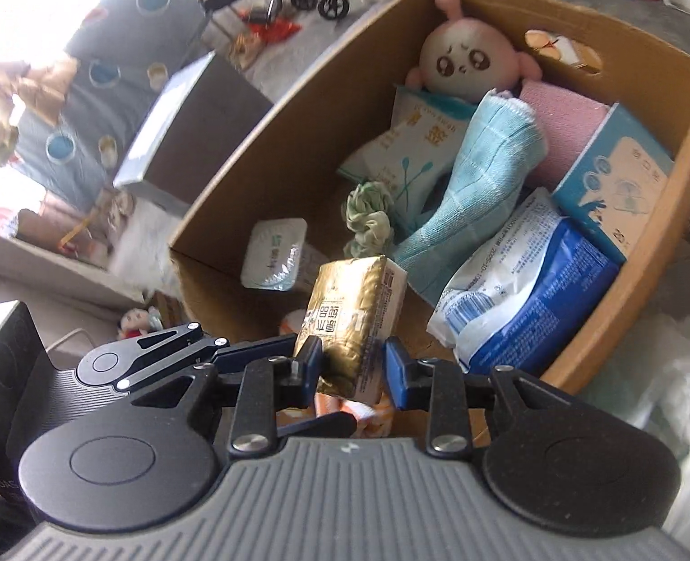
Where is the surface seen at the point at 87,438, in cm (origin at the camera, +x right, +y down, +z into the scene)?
(-5.3, 3.4, 4.9)

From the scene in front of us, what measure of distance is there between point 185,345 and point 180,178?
109.3 centimetres

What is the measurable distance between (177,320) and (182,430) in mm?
1416

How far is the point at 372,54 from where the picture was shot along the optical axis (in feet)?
0.95

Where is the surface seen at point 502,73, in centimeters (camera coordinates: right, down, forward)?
(15.2, -19.9, 25.5)

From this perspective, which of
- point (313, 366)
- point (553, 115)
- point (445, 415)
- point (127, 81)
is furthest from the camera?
point (127, 81)

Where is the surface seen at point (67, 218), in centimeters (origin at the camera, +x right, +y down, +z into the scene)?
(-217.3, -45.6, 193.4)

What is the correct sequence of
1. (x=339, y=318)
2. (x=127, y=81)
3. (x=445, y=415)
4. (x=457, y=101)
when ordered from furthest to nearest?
(x=127, y=81)
(x=457, y=101)
(x=339, y=318)
(x=445, y=415)

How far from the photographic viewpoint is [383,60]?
0.30m

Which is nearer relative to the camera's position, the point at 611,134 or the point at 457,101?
the point at 611,134

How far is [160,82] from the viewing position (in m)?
1.76

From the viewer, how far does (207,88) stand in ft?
3.54

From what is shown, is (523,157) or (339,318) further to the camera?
(523,157)

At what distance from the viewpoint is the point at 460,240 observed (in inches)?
9.00

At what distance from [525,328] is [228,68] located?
4.688 ft

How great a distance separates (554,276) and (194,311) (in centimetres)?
27.8

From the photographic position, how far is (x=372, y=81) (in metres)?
0.31

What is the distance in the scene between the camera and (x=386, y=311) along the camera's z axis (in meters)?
0.14

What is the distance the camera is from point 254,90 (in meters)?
1.28

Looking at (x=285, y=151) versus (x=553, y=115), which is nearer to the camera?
(x=553, y=115)

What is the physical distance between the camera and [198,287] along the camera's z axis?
0.29 meters

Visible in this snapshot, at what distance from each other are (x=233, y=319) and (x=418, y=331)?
0.16 metres

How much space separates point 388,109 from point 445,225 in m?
0.19
